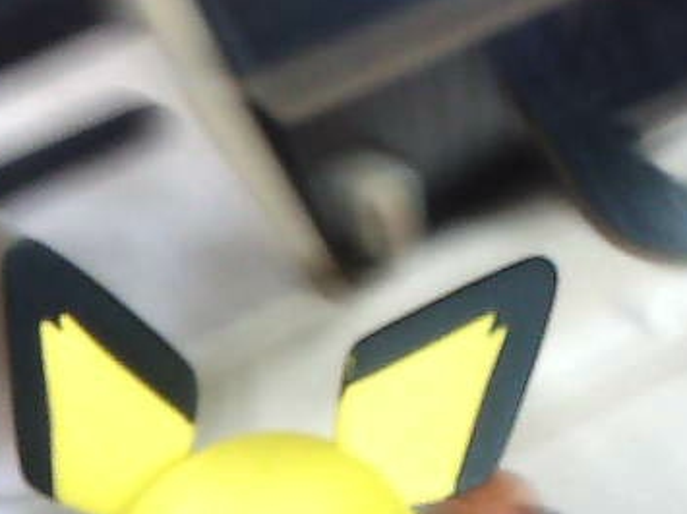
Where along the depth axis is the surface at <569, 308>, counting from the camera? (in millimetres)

170 mm

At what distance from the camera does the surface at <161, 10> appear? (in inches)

3.4 in

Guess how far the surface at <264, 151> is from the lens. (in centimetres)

10.5 cm

